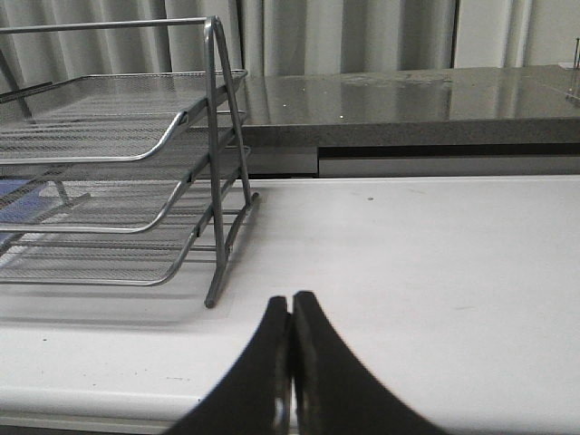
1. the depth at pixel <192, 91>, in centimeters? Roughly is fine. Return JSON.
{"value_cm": 67}
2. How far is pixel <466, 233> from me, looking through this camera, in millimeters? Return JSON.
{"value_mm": 557}
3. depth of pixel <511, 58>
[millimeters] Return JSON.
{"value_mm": 1164}
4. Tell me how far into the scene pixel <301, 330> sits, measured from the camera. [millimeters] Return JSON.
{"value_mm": 92}
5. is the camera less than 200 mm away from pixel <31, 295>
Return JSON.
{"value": false}
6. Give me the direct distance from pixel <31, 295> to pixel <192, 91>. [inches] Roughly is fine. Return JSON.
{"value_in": 14}
